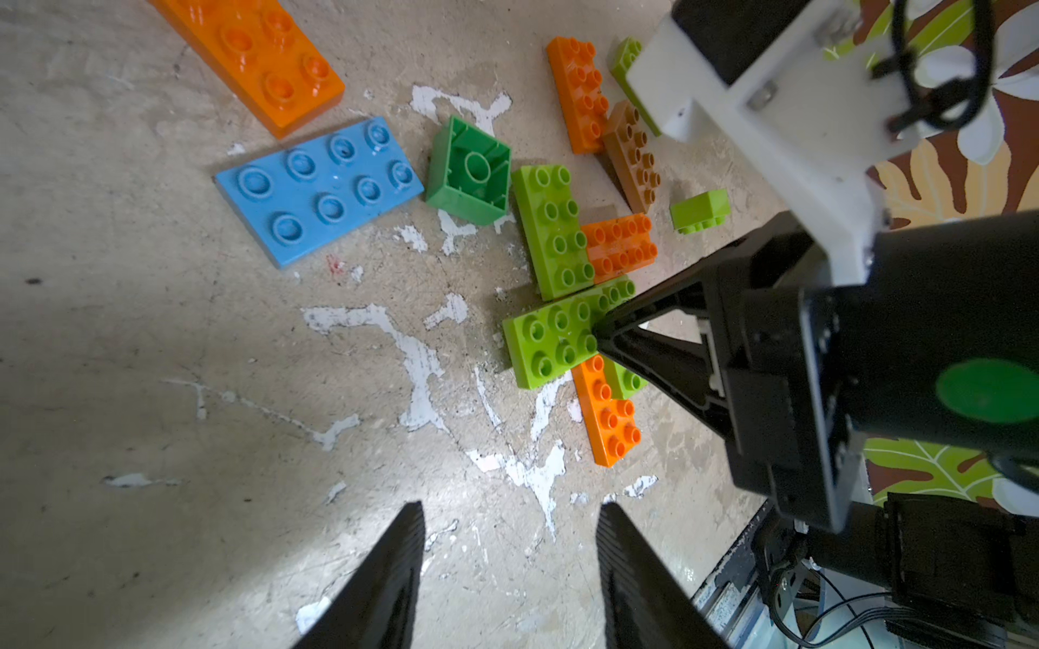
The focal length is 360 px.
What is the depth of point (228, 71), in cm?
11.9
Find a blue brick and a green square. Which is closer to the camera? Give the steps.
Blue brick: at (308, 192), depth: about 12.8 cm
Green square: at (467, 187), depth: about 16.0 cm
Depths: 12.8 < 16.0
Closer to the camera: blue brick
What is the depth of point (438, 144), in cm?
15.8
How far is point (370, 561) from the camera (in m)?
0.073
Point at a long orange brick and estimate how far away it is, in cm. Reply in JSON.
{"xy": [622, 251], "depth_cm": 21.9}
